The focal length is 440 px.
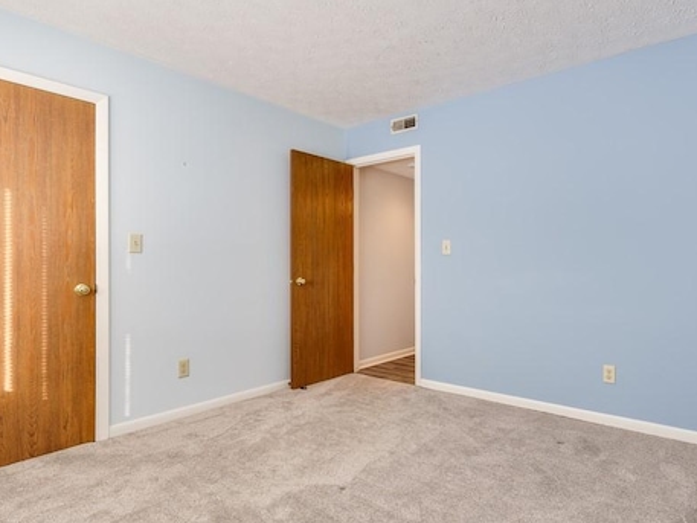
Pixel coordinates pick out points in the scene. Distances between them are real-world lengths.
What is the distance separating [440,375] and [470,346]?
40 cm

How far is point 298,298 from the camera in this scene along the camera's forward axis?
389 cm

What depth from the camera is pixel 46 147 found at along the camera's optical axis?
260 centimetres

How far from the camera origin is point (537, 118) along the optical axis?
3158 mm

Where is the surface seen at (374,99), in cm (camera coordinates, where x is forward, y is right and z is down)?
(366, 22, -134)

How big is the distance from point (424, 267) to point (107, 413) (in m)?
2.53

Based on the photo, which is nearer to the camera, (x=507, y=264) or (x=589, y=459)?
(x=589, y=459)

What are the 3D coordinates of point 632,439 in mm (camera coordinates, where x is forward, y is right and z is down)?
(2536, 1700, 1066)

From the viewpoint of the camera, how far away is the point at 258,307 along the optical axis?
368 cm

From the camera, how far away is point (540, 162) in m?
3.14

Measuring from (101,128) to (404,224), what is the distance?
3326 mm

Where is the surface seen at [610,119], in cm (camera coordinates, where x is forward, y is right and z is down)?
(282, 174, -94)

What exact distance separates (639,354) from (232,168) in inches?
124

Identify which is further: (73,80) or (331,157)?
(331,157)

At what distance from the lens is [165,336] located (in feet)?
10.1

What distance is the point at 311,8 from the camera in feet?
7.67

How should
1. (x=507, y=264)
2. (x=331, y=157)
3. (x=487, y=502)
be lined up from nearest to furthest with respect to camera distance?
(x=487, y=502)
(x=507, y=264)
(x=331, y=157)

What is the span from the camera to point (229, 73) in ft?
10.5

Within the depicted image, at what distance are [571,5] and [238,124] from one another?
2.41 meters

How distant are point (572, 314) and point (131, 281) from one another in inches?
116

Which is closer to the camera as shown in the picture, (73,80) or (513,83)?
(73,80)

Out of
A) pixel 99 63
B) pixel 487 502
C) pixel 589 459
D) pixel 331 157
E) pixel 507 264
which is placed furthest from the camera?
pixel 331 157

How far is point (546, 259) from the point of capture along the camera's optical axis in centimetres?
310
